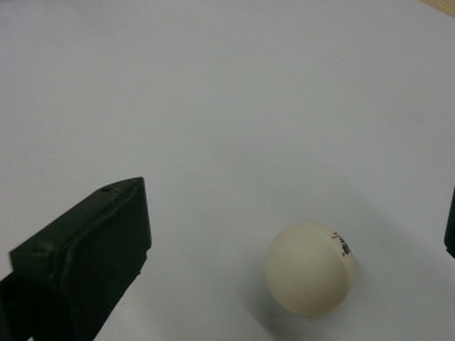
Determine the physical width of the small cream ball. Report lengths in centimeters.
Looks like 3.8cm.

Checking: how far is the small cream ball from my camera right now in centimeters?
The depth is 12.4cm.

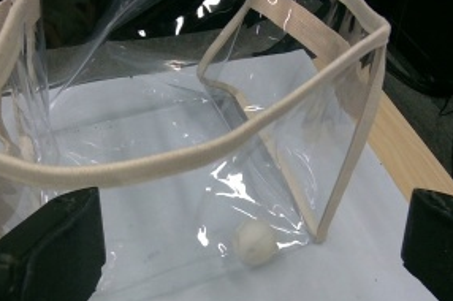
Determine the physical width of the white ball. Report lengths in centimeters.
Looks like 4.3cm.

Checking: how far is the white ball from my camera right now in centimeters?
The depth is 32.4cm.

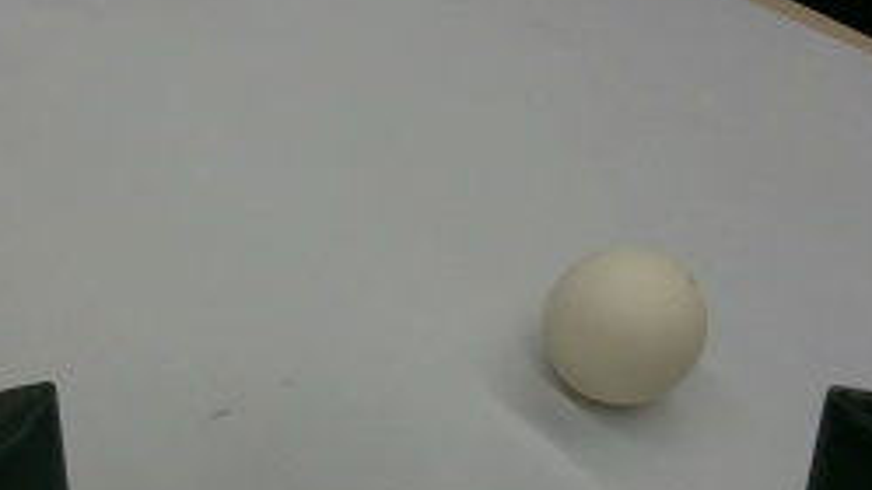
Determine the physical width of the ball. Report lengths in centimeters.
Looks like 3.8cm.

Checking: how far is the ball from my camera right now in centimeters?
The depth is 17.8cm.

